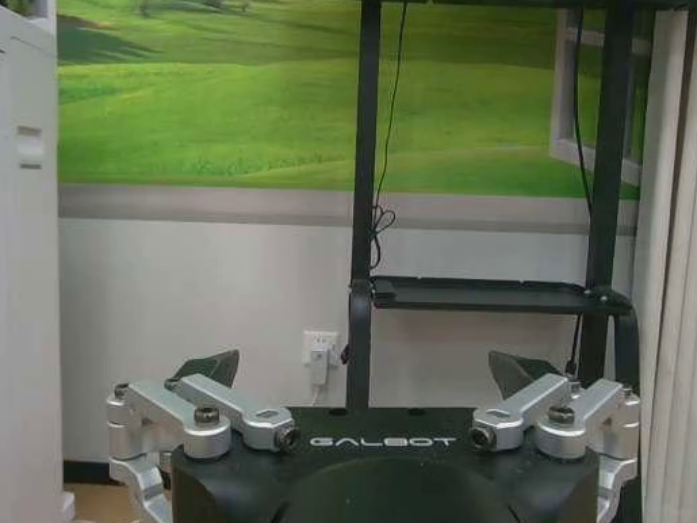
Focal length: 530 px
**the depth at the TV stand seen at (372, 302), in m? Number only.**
1.01

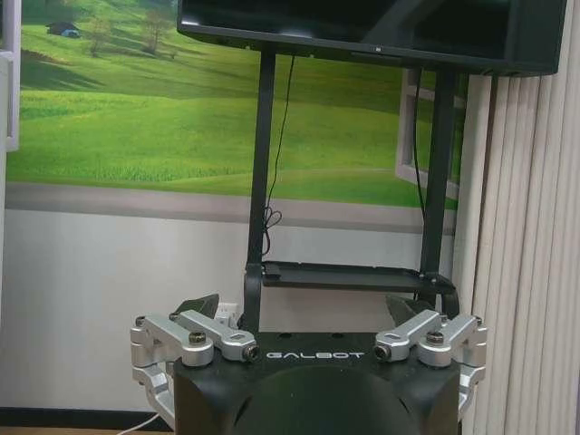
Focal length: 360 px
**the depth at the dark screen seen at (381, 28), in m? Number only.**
0.87

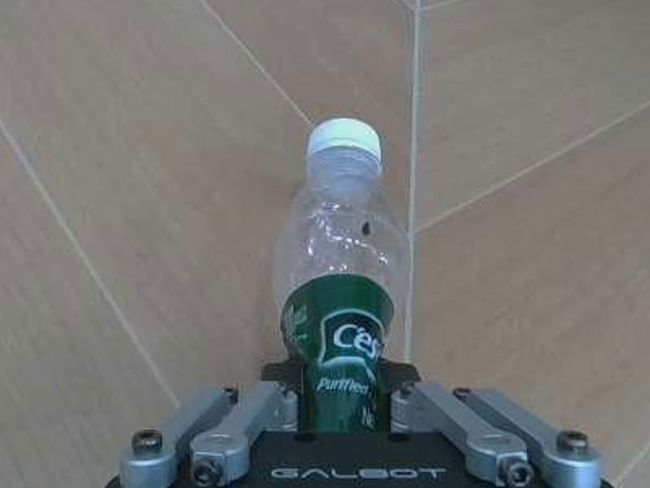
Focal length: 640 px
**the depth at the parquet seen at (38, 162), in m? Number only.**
0.28

